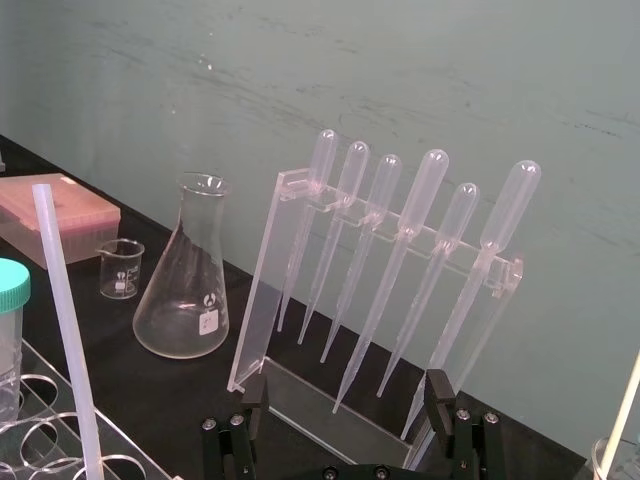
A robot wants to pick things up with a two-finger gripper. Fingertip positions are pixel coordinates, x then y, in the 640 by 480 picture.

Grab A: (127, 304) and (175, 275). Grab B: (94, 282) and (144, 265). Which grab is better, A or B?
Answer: B

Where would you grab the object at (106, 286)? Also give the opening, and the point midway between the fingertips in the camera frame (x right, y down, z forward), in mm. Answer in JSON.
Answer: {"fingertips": [[85, 272], [152, 274]], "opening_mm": 60, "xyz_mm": [-205, 27, 394]}

